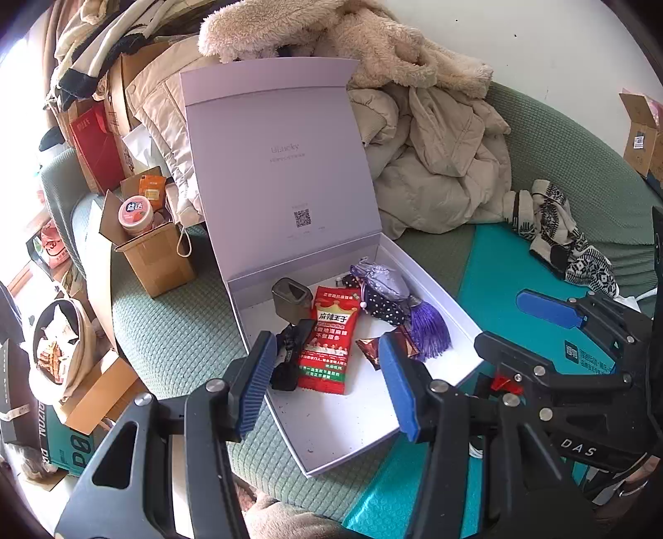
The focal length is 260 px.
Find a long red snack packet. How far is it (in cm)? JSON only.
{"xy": [323, 360], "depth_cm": 31.6}
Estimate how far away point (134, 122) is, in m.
0.39
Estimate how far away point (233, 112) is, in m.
0.30
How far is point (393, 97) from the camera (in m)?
0.46
